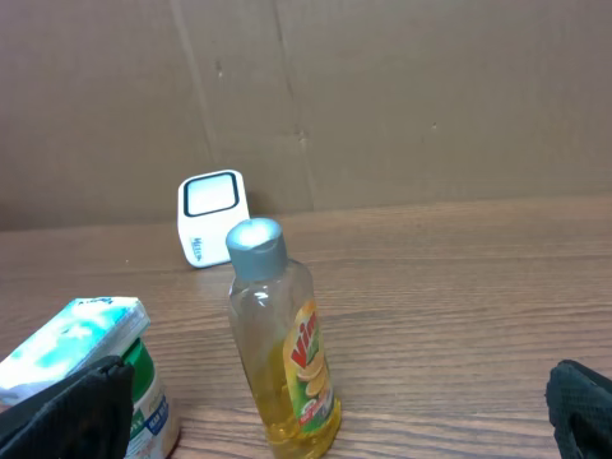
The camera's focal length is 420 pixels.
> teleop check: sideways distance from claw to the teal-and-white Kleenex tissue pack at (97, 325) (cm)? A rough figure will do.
16 centimeters left.
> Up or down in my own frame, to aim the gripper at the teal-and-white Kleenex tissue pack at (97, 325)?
Down.
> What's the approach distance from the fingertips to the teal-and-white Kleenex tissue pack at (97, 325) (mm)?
132 millimeters.
